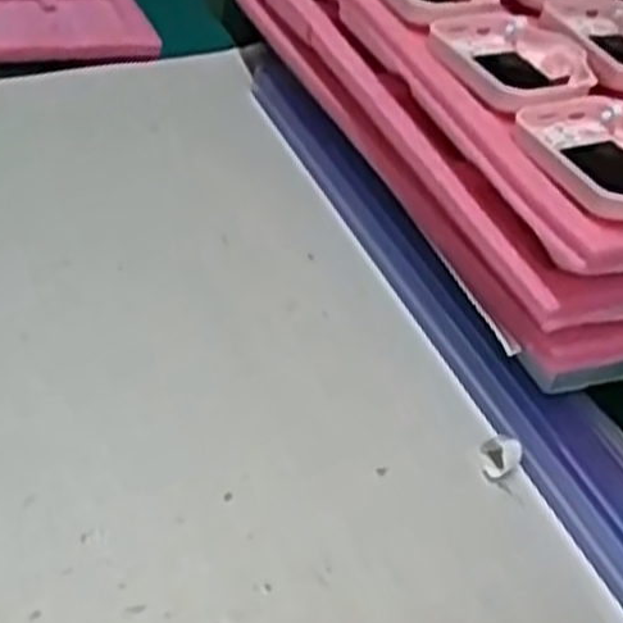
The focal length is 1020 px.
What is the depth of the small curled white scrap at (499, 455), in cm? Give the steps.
Edges: (498, 434), (498, 480)
Real span ≈ 2.1 cm
Apparent span = 480 − 434 = 46 px
Distance = focal length × real span / apparent span = 1020 × 2.1 / 46 = 46.6 cm
